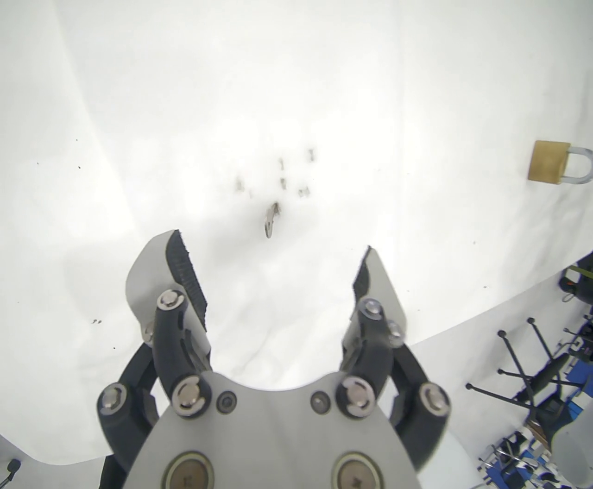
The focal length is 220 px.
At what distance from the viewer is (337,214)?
0.609 feet

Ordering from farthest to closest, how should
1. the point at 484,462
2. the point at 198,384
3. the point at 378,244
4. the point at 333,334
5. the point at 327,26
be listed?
the point at 484,462 > the point at 333,334 > the point at 378,244 > the point at 327,26 > the point at 198,384

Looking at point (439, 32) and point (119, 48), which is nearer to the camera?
point (119, 48)

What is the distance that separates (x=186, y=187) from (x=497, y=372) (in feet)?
10.566

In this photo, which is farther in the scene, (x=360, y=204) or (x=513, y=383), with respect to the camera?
(x=513, y=383)

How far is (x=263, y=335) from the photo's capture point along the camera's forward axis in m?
0.218

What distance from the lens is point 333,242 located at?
0.196 metres

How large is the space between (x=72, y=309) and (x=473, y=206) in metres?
0.383

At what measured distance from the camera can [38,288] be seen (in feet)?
0.467

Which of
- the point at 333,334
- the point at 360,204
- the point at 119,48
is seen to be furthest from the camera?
the point at 333,334

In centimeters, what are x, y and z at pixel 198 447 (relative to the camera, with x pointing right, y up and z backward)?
(-1.9, -4.7, -4.9)

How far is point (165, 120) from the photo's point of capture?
127 mm

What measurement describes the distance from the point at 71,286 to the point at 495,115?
38.7 centimetres

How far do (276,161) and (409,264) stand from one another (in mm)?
182

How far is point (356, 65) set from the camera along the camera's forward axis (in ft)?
0.475

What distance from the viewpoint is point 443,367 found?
167.2 cm

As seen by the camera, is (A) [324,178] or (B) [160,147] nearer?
(B) [160,147]

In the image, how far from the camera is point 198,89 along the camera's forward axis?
0.126 metres

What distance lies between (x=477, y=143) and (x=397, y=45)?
12.8 centimetres

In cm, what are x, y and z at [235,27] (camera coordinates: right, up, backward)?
(-2.6, 12.5, -11.9)

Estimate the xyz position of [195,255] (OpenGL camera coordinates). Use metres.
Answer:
(-0.064, -0.007, -0.165)

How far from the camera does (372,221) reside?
19.9cm

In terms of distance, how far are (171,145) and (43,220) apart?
0.093 m
